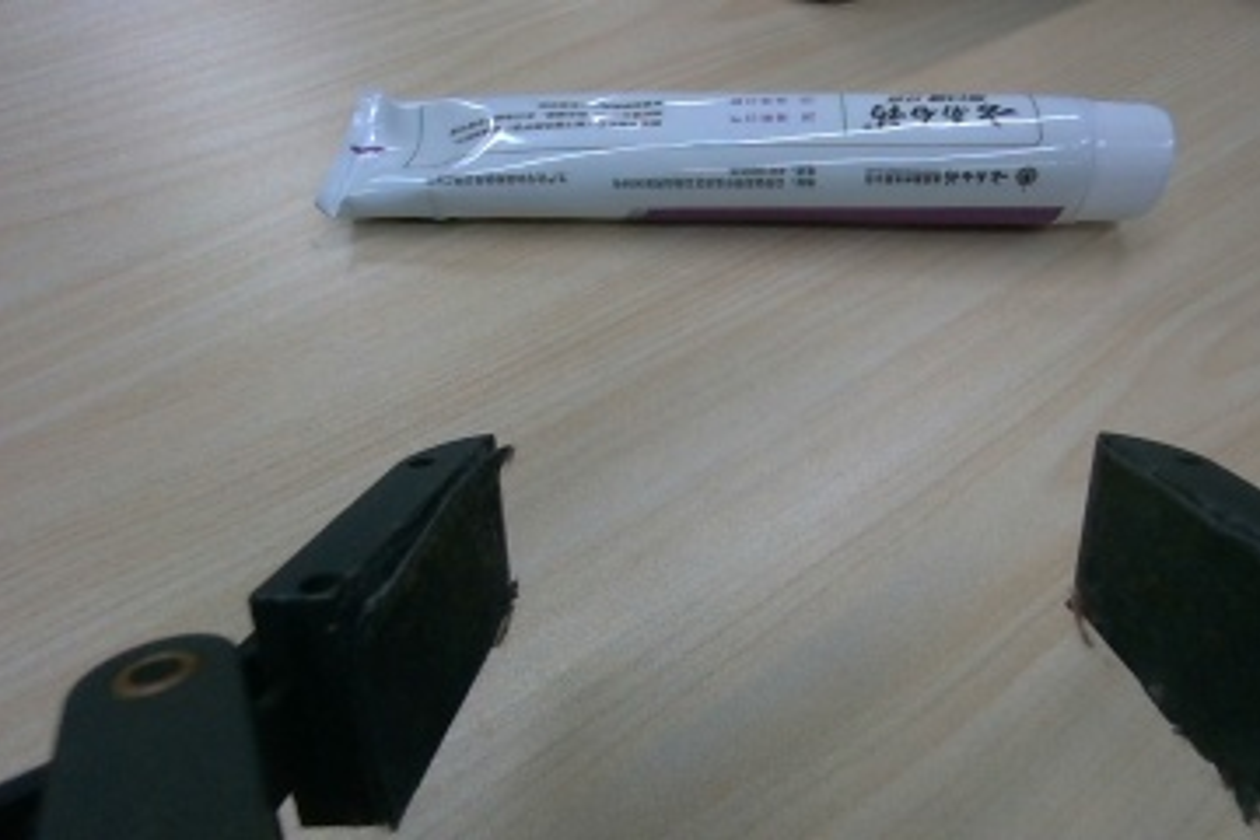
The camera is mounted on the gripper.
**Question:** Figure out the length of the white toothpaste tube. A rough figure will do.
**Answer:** around 20 centimetres

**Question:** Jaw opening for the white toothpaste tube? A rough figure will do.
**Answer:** around 3 centimetres

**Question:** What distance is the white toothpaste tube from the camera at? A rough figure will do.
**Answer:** around 17 centimetres

